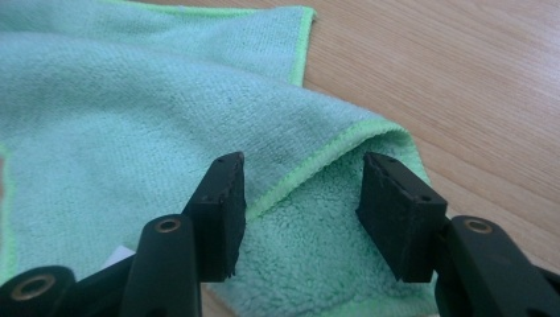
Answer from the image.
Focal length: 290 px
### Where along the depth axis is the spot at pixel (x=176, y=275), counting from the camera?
Around 5.2 cm.

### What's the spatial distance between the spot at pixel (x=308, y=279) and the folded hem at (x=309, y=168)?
Around 3.4 cm.

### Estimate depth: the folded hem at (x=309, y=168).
Around 9.5 cm.

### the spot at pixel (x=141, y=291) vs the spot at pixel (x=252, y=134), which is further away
The spot at pixel (x=252, y=134).

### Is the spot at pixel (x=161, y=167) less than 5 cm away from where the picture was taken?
No.

